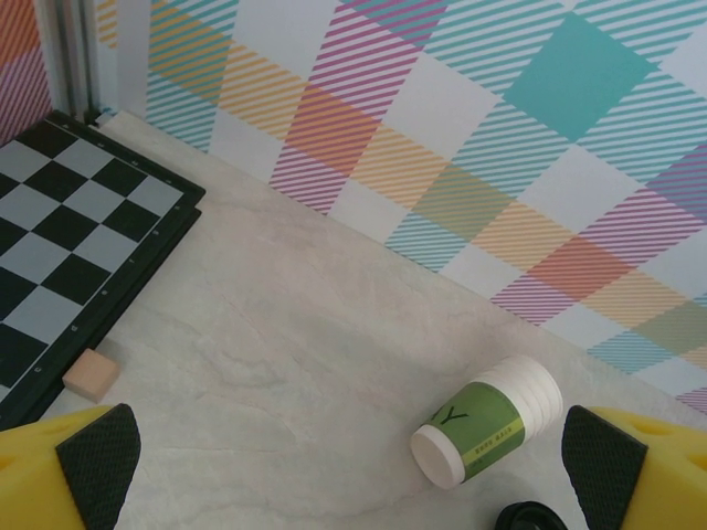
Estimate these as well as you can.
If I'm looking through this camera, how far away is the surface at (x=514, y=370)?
47.6 cm.

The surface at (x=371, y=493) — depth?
42.2 cm.

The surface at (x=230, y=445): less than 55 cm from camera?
Yes.

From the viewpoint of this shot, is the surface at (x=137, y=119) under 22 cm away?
No.

